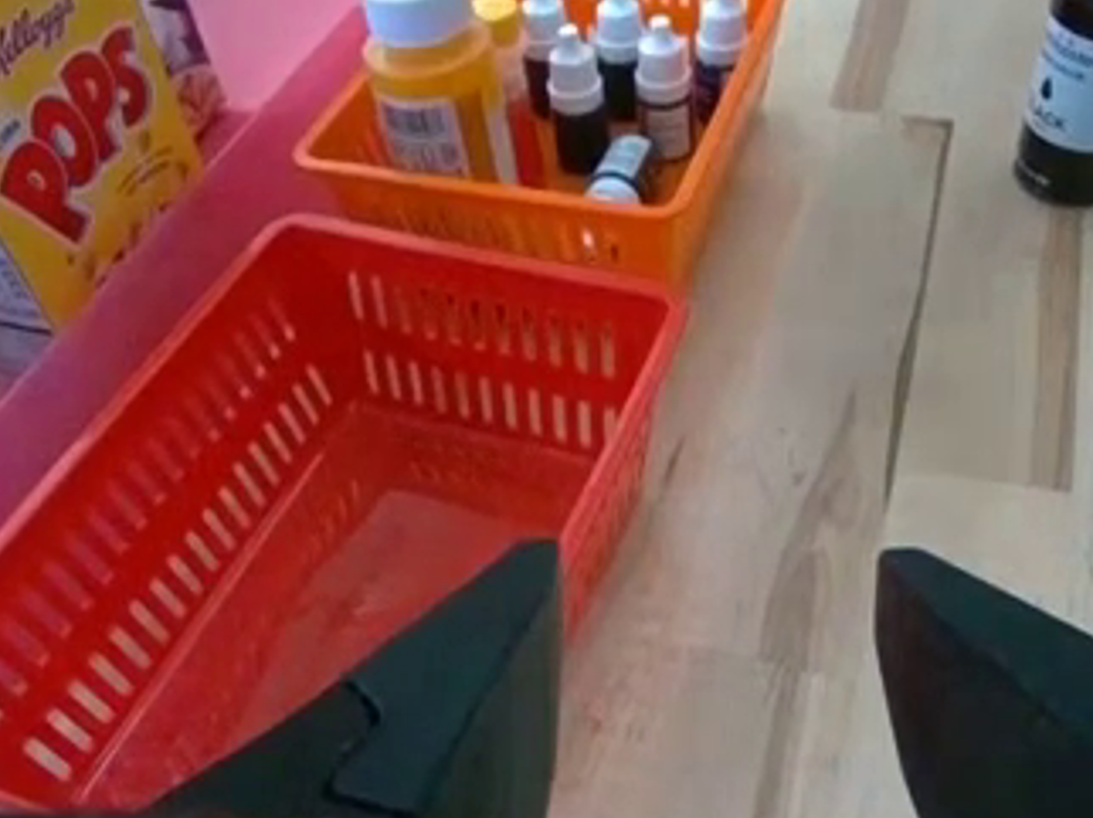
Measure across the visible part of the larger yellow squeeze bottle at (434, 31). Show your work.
Real size ≈ 2.8 cm
Endpoints: (368, 44), (475, 23)
Size in pixels = √((475 − 368)² + (44 − 23)²) = 109 px
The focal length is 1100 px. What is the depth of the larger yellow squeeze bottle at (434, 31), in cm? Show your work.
Distance from the camera = focal length × real size ÷ size in pixels = 1100 × 2.8 ÷ 109 = 28.3 cm
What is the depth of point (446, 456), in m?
0.299
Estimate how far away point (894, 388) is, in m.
0.304
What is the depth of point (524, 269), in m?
0.261
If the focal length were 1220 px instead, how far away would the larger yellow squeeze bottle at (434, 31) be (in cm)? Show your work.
Distance from the camera = focal length × real size ÷ size in pixels = 1220 × 2.8 ÷ 109 = 31.3 cm
